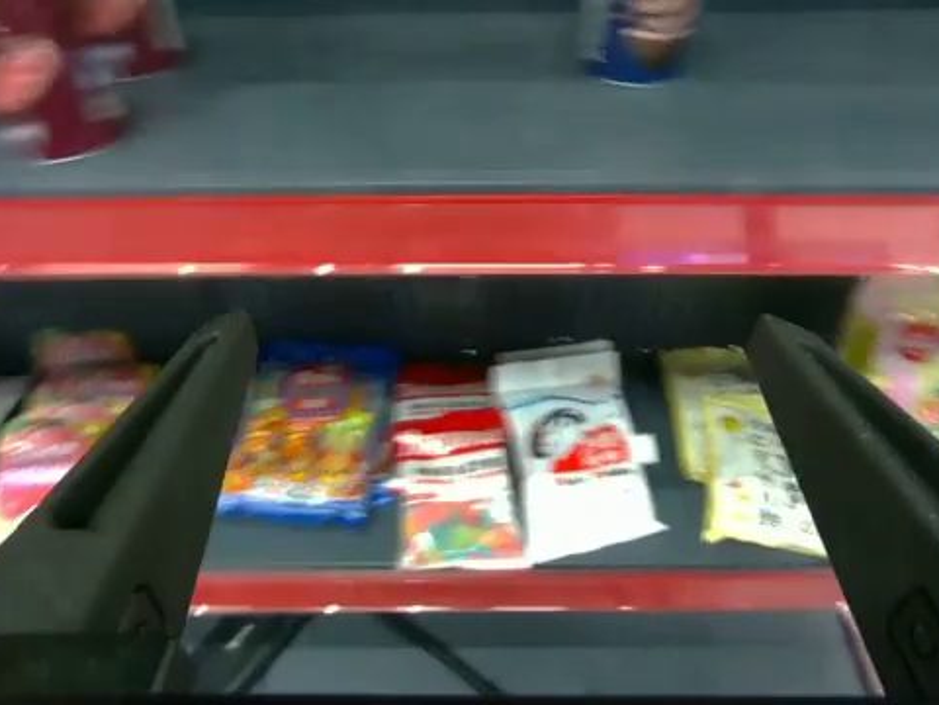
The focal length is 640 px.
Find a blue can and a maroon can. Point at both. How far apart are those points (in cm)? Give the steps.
Blue can: pixel (636, 30), depth ≈ 40.1 cm
Maroon can: pixel (44, 91), depth ≈ 33.2 cm
Difference in the image plane ≈ 33.5 cm
Depth difference = 40.1 - 33.2 = 6.9 cm
Straight-line distance = √(difference in the image plane² + depth difference²) = √(33.5² + 6.9²) = 34.2 cm
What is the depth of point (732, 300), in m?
0.762
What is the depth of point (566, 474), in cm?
65.8
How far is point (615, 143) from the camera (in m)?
0.362
